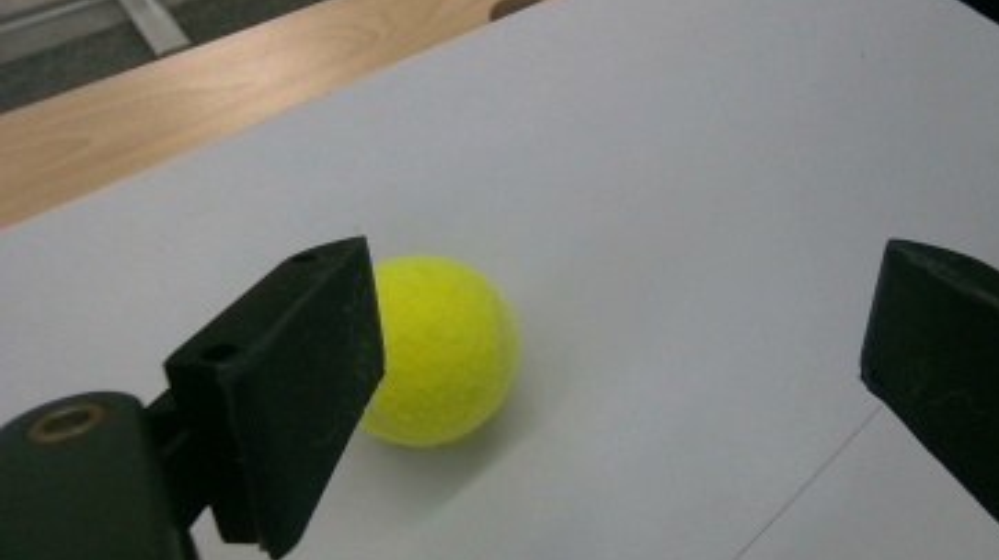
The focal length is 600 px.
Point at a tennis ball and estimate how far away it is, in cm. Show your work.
Position in the image: (445, 348)
Edge pixels: (435, 445), (452, 261)
Apparent size = √((452 − 435)² + (445 − 261)²) = 185 px
Actual size ≈ 6.1 cm
Depth = focal length × actual size ÷ apparent size = 600 × 6.1 ÷ 185 = 19.8 cm
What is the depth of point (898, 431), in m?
0.253
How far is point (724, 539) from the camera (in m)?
0.223
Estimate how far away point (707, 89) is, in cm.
34.8
